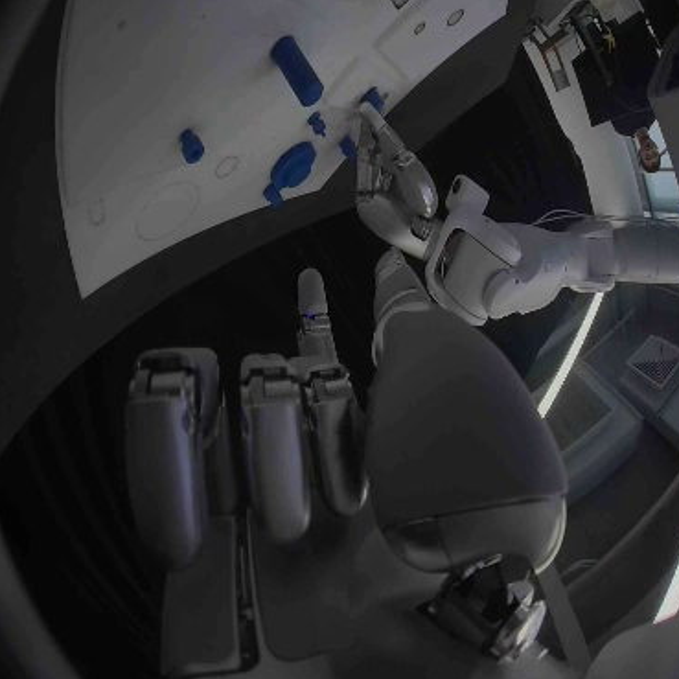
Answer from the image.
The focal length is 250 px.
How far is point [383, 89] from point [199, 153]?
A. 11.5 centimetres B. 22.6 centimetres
B
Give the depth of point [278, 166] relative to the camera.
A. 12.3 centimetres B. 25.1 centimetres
B
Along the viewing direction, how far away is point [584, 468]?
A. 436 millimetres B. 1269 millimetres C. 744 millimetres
B
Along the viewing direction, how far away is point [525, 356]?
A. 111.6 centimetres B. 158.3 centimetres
A
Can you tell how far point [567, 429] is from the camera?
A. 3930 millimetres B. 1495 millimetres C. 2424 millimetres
B
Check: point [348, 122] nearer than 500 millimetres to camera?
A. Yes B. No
A
